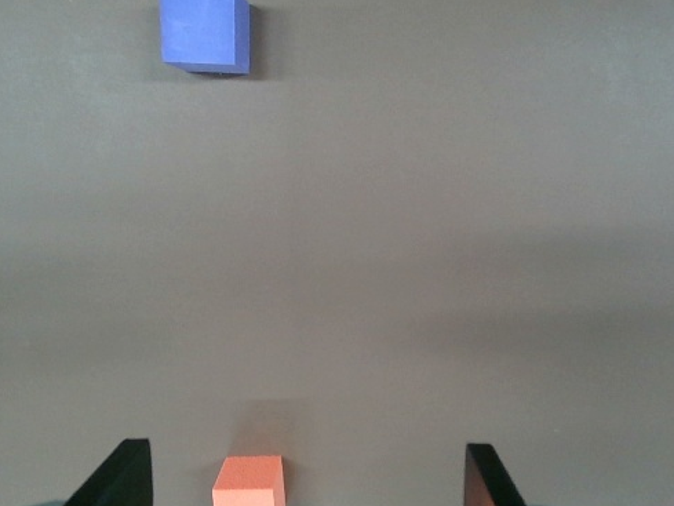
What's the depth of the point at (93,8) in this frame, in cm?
roughly 47.6 centimetres

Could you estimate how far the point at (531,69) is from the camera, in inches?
roughly 18.8 inches

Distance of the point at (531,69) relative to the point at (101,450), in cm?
roughly 57.7 centimetres

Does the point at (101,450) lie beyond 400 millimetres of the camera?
yes

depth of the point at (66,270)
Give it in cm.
roughly 52.7 centimetres

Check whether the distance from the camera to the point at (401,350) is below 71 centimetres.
yes

